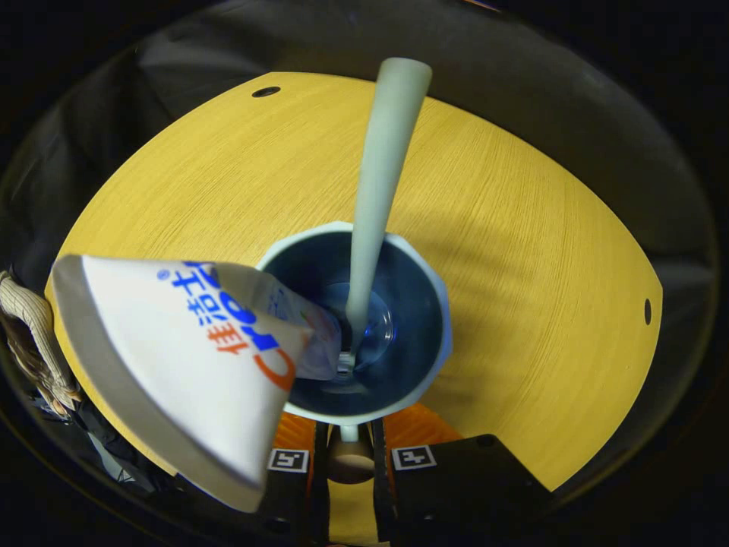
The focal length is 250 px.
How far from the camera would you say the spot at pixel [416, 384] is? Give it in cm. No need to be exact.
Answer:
The spot at pixel [416, 384] sits about 7 cm away.
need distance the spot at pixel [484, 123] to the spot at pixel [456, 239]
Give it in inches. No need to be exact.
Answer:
About 10 in apart.
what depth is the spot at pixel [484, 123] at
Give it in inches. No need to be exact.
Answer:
About 11 in.
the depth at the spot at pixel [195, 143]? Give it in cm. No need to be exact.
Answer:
I'd estimate 24 cm.
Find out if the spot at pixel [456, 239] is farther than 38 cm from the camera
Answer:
no
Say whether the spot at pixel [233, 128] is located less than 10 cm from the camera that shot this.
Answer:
no
